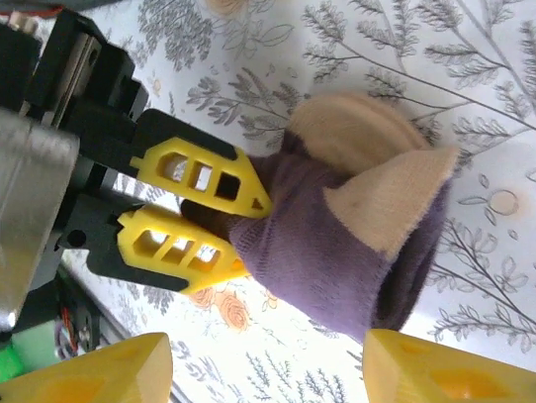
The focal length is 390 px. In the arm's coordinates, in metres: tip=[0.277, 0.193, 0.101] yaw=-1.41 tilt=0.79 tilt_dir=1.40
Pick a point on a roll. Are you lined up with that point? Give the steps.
Roll: at (339, 251)
Going straight down, the gripper lands at: (351, 296)
Error right in the image ≈ -0.006 m
Error up in the image ≈ 0.012 m
Image right, in the arm's axes = (cos(yaw), sin(yaw)) = (cos(-1.41), sin(-1.41)) = (0.160, -0.987)
Image up, in the arm's axes = (-sin(yaw), cos(yaw)) = (0.987, 0.160)
Move = error right * image right + error up * image up = -0.006 * (0.160, -0.987) + 0.012 * (0.987, 0.160) = (0.011, 0.008) m
Goal = tip + move = (0.277, 0.193) + (0.011, 0.008) = (0.288, 0.201) m
Distance to move = sqrt(0.011^2 + 0.008^2) = 0.014 m
Lined up (within 0.02 m)? 0.014 < 0.02, so yes
